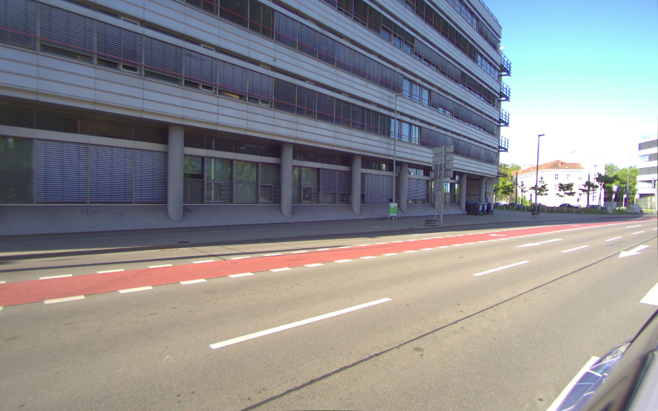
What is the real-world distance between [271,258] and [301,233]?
224 inches

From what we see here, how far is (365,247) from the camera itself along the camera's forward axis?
11.5 meters

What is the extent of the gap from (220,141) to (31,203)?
748 cm

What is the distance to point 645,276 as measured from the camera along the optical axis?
7.06 m

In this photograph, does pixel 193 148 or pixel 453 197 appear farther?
pixel 453 197

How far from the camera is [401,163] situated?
27.0 meters

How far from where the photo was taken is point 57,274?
694 cm

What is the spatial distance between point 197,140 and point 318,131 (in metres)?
6.65

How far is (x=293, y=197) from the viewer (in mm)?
19724

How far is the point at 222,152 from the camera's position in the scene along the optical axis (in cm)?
1627

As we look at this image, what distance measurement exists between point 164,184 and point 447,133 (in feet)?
81.9

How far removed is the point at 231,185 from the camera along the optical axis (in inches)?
663

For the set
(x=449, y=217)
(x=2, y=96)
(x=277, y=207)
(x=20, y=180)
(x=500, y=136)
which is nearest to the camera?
(x=2, y=96)

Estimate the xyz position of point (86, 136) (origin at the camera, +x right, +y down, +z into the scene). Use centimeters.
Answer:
(-876, -231, 1251)

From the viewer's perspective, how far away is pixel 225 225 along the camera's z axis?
51.3ft

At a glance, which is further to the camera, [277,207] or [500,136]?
[500,136]

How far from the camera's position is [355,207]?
891 inches

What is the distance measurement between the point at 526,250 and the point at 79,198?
1568cm

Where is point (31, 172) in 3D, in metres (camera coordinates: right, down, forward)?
(-10.06, -0.98, 11.67)

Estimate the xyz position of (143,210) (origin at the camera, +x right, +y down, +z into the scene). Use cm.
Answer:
(-729, 35, 1369)

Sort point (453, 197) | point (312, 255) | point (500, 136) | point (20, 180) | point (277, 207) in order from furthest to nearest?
point (500, 136), point (453, 197), point (277, 207), point (20, 180), point (312, 255)

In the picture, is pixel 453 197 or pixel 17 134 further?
pixel 453 197

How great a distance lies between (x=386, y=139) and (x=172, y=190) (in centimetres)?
1499
